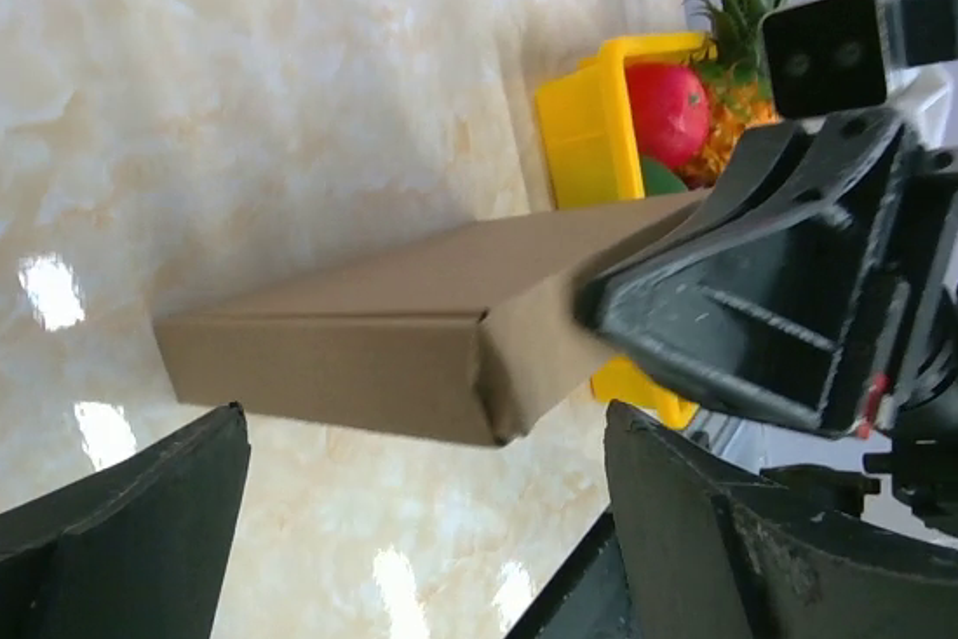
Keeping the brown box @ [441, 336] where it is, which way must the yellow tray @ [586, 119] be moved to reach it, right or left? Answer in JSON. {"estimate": "left"}
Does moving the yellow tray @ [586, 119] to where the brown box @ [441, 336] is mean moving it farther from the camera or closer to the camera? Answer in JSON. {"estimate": "closer"}
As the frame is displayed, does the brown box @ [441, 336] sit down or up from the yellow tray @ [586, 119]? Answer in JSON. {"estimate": "down"}
